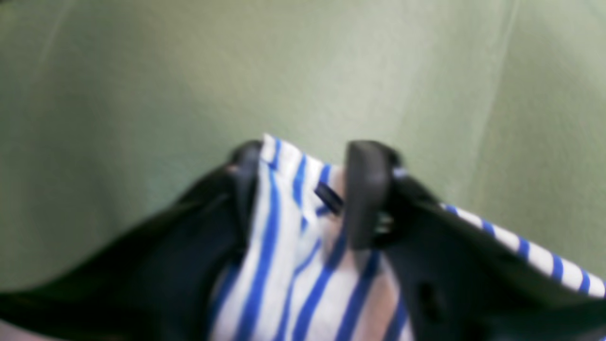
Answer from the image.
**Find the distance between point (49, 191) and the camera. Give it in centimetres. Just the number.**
13.3

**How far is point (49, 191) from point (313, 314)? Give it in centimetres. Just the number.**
14.9

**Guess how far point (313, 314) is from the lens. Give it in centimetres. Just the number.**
10.8

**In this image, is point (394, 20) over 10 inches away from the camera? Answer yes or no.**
no

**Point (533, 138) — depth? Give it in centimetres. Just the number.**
13.3

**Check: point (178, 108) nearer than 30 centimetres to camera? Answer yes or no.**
yes

